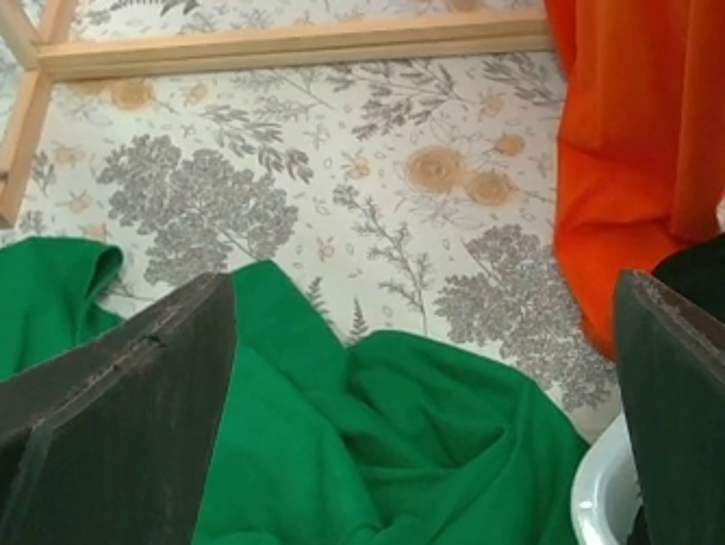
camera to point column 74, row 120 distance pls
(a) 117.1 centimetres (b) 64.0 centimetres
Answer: b
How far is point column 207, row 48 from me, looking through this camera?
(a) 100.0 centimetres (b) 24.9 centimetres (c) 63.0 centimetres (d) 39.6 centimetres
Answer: c
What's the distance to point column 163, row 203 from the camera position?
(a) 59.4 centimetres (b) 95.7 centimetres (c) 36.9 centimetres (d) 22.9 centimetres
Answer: a
